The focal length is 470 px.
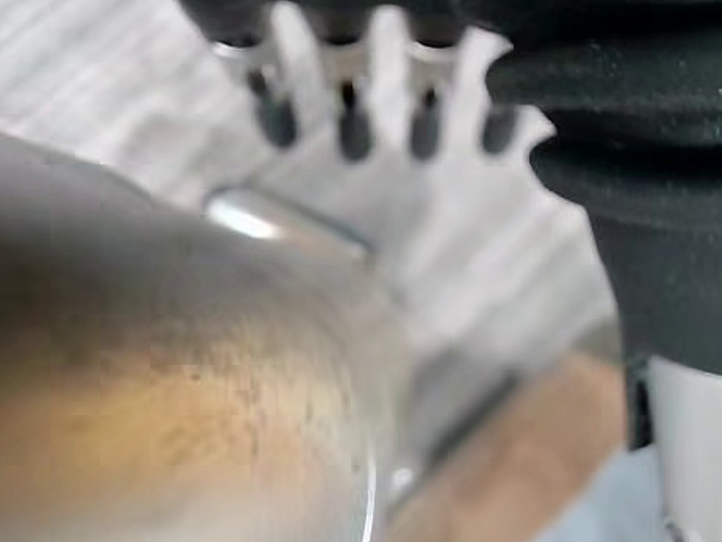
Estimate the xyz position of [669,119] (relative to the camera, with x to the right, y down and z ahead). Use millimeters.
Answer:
(41, -20, 63)

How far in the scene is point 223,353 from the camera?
83 mm

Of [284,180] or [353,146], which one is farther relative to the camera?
[284,180]

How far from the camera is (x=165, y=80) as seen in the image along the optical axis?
1.585 feet

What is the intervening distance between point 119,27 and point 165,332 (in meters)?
0.514

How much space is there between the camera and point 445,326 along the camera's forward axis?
22.45 inches

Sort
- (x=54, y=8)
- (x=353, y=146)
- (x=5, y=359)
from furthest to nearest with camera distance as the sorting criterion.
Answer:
(x=54, y=8) > (x=353, y=146) > (x=5, y=359)

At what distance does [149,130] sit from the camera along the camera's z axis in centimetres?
48.4

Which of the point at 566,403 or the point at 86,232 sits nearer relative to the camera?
the point at 86,232

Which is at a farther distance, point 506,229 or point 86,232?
point 506,229

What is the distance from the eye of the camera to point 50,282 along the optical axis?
2.52 inches

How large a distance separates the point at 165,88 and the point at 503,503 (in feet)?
1.848

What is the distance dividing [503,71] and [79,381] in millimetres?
76

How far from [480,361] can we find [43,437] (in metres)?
0.562

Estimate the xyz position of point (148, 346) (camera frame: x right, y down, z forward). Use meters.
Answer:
(-0.032, 0.011, 0.073)

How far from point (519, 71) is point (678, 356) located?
0.190 ft

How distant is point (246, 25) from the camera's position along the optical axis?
4.46 inches

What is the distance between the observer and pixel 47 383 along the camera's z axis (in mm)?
61

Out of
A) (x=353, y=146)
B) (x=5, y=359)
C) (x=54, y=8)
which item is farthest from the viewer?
(x=54, y=8)

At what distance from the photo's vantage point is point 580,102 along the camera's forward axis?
0.064 m

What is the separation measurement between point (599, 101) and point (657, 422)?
0.072 m

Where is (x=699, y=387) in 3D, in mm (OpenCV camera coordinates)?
(61, 21, 86)

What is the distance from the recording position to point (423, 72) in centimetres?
15.0
